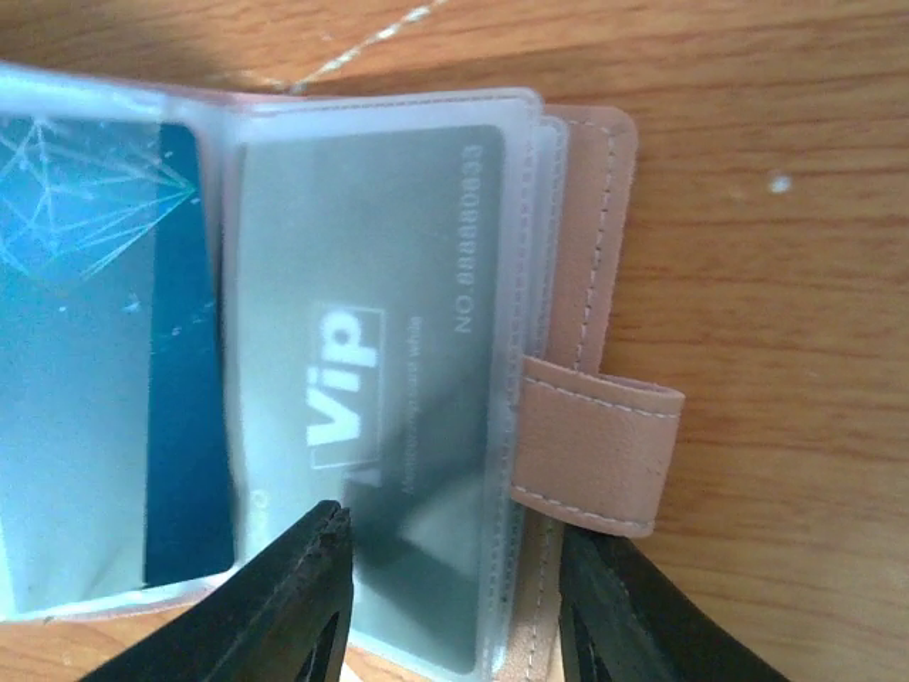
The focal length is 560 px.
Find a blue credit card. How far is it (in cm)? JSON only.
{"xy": [118, 490], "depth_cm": 11.0}
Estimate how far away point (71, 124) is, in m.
0.098
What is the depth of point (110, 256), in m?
0.103
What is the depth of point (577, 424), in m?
0.085
